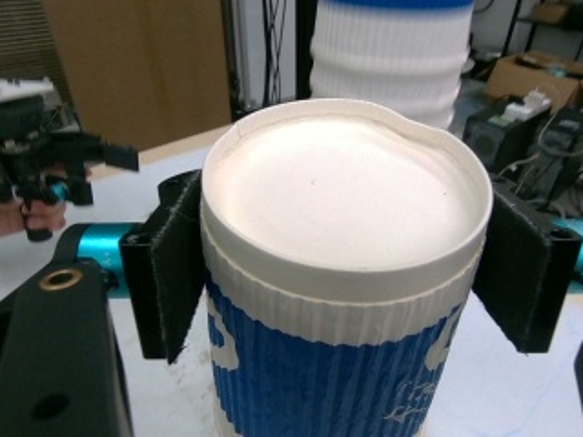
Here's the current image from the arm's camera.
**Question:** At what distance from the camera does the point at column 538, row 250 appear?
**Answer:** The camera is 72 mm from the point at column 538, row 250.

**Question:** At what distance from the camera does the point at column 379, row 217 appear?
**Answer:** The camera is 78 mm from the point at column 379, row 217.

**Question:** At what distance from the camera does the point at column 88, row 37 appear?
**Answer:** The camera is 1695 mm from the point at column 88, row 37.

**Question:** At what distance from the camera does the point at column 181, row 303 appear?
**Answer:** The camera is 84 mm from the point at column 181, row 303.

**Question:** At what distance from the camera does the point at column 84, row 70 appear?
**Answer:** The camera is 1755 mm from the point at column 84, row 70.

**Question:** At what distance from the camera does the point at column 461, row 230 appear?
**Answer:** The camera is 76 mm from the point at column 461, row 230.

